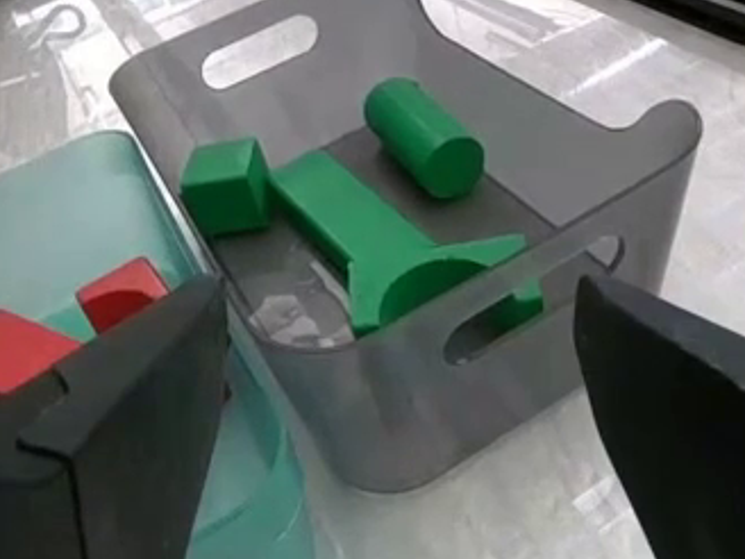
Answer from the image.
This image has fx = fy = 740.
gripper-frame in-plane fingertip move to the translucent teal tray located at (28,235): 5.3 inches to the left; 2.8 inches down.
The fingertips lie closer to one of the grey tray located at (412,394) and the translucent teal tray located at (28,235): the grey tray.
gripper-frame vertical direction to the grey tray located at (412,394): Down.
